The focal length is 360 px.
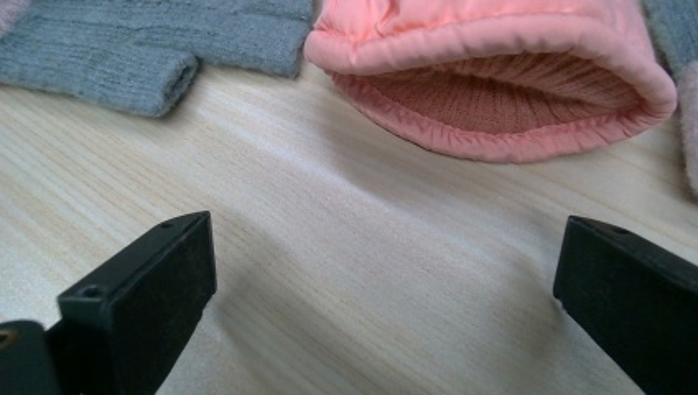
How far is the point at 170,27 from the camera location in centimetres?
13.9

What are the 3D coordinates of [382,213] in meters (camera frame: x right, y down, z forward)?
(0.011, 0.004, 0.110)

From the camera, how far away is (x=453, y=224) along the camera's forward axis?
0.108 m

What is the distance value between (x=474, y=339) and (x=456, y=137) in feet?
0.200

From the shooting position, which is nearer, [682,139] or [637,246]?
[637,246]

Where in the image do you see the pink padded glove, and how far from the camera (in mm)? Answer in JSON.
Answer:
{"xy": [501, 91], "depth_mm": 108}

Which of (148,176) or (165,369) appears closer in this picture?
(165,369)

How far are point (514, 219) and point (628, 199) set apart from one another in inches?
1.47

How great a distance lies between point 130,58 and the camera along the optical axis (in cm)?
13.0

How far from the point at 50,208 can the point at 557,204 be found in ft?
0.525

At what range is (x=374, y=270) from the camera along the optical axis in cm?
10.3

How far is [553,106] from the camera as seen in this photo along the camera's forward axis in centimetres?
10.8

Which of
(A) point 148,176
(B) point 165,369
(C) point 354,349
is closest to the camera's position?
(B) point 165,369

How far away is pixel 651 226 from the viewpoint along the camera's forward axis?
107 mm

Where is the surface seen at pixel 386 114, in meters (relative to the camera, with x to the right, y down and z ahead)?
(0.013, -0.028, 0.119)

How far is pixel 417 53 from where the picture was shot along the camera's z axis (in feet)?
0.267

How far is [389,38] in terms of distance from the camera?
3.34 inches

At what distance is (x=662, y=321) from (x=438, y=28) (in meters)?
0.071
